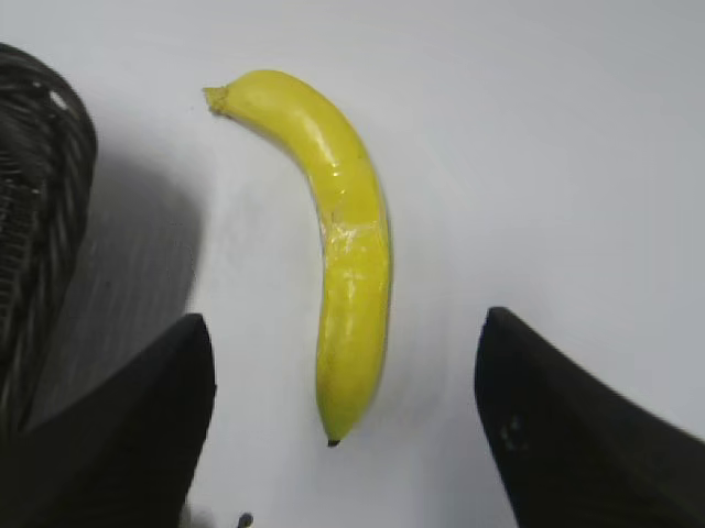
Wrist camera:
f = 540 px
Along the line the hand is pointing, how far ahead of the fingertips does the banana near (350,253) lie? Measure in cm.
approximately 10.8 cm
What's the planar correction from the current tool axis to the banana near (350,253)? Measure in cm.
0.2 cm to the right and 2.6 cm down
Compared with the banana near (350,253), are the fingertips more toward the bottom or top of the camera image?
bottom
